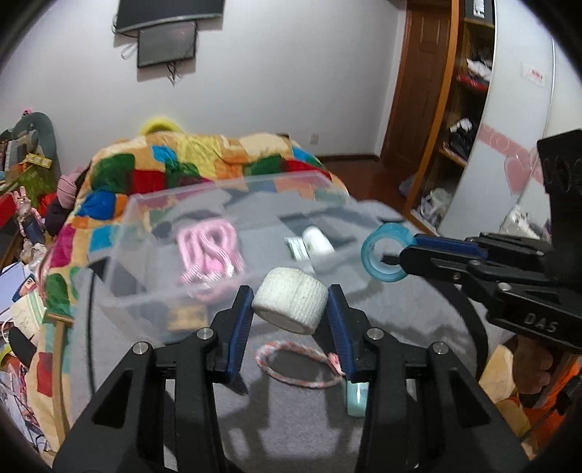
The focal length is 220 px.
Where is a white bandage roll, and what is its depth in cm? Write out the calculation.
Pixel: (290, 299)
Edge pixels: (261, 284), (321, 315)
Size in the image = √((321 - 261)² + (315 - 284)²) = 68 px
Actual size ≈ 3.5 cm
Depth = focal length × actual size / size in the image = 220 × 3.5 / 68 = 11.3 cm
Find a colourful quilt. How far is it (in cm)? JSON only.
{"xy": [158, 161], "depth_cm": 58.7}
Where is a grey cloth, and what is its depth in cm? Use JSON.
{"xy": [282, 427], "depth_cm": 11.9}
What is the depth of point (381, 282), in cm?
24.5
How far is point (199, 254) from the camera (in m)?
0.22
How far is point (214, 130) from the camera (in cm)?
146.5
